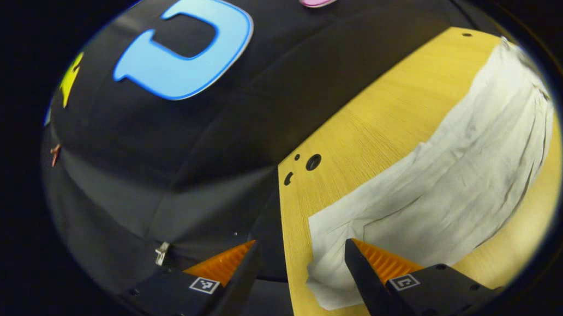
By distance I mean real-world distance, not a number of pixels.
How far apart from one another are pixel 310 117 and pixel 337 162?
0.214m

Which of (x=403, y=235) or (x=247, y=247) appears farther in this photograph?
(x=403, y=235)

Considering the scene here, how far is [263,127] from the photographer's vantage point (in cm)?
52.5

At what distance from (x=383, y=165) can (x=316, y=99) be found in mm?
314

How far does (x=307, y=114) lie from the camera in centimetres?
52.5

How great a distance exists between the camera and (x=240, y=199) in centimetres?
58.9

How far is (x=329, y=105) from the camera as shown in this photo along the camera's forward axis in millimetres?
514

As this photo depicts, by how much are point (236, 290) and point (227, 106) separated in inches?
18.05

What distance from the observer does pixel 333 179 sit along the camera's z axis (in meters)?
0.371

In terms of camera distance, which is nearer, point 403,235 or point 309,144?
point 403,235

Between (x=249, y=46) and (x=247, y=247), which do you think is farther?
(x=249, y=46)

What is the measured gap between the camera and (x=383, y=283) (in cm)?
5.9

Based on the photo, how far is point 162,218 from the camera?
1.490 feet

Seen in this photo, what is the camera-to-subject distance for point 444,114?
0.690ft

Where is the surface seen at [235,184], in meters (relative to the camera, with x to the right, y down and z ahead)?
(-0.162, 0.104, 0.595)

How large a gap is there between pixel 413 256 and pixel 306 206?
0.270 m

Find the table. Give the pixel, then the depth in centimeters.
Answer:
(378,123), 36.1 centimeters

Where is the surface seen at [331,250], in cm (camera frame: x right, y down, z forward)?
(8.0, 17.5, 24.2)

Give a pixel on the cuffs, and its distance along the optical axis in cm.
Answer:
(326, 248), 25.4 cm

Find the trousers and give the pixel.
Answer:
[454,177]
